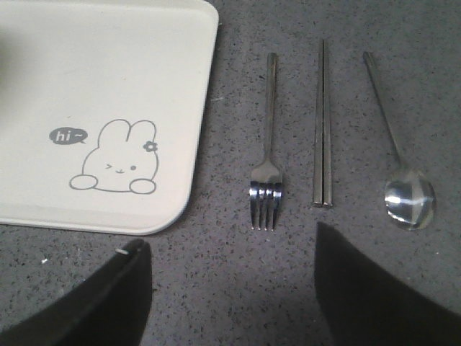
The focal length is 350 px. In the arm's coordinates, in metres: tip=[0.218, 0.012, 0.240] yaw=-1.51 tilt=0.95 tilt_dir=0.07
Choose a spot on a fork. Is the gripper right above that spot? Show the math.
Fork: at (266, 176)
Spot straight below the gripper: (240, 330)
Gap right in the picture ≈ 0.024 m
Gap up in the picture ≈ 0.108 m
Picture right, in the arm's axes = (cos(yaw), sin(yaw)) = (cos(-1.51), sin(-1.51)) = (0.061, -0.998)
Picture up, in the arm's axes = (-sin(yaw), cos(yaw)) = (0.998, 0.061)
Move = gap right × picture right + gap up × picture up = 0.024 × (0.061, -0.998) + 0.108 × (0.998, 0.061) = (0.109, -0.017) m
New position = tip + move = (0.218, 0.012) + (0.109, -0.017) = (0.327, -0.005) m
Length of the move = √(0.109² + (-0.017)²) = 0.110 m
Lined up (within 0.02 m)? 0.110 ≥ 0.02, so no
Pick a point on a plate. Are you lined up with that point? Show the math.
Plate: at (104, 79)
Spot straight below the gripper: (240, 330)
Gap right in the picture ≈ -0.122 m
Gap up in the picture ≈ 0.216 m
Picture right, in the arm's axes = (cos(yaw), sin(yaw)) = (cos(-1.51), sin(-1.51)) = (0.061, -0.998)
Picture up, in the arm's axes = (-sin(yaw), cos(yaw)) = (0.998, 0.061)
Move = gap right × picture right + gap up × picture up = -0.122 × (0.061, -0.998) + 0.216 × (0.998, 0.061) = (0.208, 0.135) m
New position = tip + move = (0.218, 0.012) + (0.208, 0.135) = (0.426, 0.147) m
Length of the move = √(0.208² + 0.135²) = 0.248 m
Lined up (within 0.02 m)? 0.248 ≥ 0.02, so no
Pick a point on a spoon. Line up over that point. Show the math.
Spoon: at (408, 192)
Spot straight below the gripper: (240, 330)
Gap right in the picture ≈ 0.130 m
Gap up in the picture ≈ 0.093 m
Picture right, in the arm's axes = (cos(yaw), sin(yaw)) = (cos(-1.51), sin(-1.51)) = (0.061, -0.998)
Picture up, in the arm's axes = (-sin(yaw), cos(yaw)) = (0.998, 0.061)
Move = gap right × picture right + gap up × picture up = 0.130 × (0.061, -0.998) + 0.093 × (0.998, 0.061) = (0.101, -0.124) m
New position = tip + move = (0.218, 0.012) + (0.101, -0.124) = (0.319, -0.112) m
Length of the move = √(0.101² + (-0.124)²) = 0.160 m
Lined up to begin with (within 0.02 m)? 0.160 ≥ 0.02, so no
